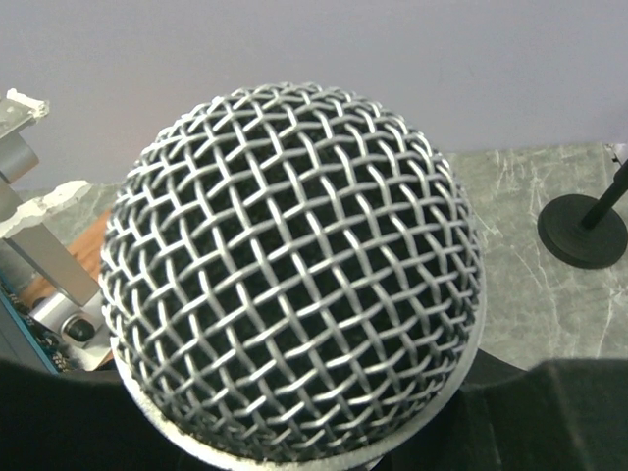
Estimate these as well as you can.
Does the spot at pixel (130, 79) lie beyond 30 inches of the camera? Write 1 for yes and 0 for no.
0
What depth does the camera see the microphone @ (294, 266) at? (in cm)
6.1
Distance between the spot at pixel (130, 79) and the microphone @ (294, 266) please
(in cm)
53.9
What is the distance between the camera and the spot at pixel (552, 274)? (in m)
0.516
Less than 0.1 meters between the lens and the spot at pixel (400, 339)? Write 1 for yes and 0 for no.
1
